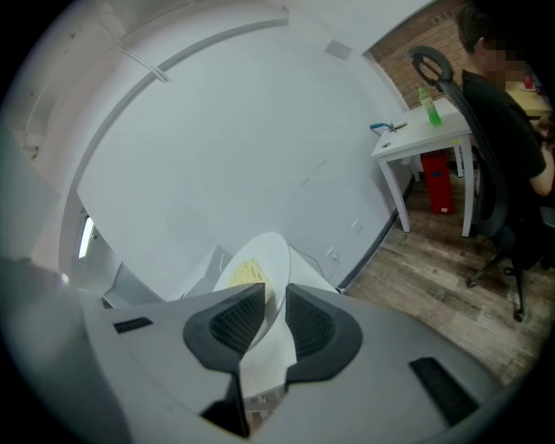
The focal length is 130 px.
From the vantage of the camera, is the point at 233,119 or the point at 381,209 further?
the point at 381,209

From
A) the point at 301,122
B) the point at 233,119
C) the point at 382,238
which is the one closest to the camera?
the point at 233,119

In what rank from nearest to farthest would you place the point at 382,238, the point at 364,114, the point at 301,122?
the point at 301,122 → the point at 364,114 → the point at 382,238

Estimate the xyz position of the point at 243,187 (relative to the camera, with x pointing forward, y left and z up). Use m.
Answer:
(0.714, 0.179, 0.190)

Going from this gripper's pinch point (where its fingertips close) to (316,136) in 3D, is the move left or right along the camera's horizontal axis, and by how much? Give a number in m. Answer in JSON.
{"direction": "right", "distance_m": 0.276}

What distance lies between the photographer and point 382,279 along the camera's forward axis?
84.5 cm

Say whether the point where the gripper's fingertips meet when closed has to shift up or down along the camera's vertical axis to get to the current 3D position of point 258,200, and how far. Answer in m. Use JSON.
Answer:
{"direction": "up", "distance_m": 0.174}

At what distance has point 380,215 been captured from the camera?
102.0 centimetres

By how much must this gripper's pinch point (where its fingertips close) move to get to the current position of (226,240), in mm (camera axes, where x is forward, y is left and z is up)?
(633, 276, -58)

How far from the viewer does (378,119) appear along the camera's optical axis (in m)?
0.863

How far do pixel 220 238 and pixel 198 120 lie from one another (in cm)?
71.1

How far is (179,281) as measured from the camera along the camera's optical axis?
0.703 metres

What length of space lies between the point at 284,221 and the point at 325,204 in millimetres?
315

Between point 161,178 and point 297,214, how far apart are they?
2.762 feet

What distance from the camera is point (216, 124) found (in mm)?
612

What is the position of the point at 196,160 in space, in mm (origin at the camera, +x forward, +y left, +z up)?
(625, 434, 335)

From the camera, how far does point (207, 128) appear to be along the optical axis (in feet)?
1.984

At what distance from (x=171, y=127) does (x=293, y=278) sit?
3.346 feet

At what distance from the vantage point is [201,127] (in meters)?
0.595

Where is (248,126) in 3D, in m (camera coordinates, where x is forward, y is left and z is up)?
(0.657, 0.155, 0.553)

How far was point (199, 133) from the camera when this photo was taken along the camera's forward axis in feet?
1.962

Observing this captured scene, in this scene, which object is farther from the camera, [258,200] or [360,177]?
[360,177]

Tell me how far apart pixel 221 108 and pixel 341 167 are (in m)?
0.864

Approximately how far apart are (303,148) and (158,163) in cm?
87.2

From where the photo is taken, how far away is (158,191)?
1.953 ft

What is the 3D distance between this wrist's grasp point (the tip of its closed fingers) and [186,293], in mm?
336

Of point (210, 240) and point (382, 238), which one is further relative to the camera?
point (382, 238)
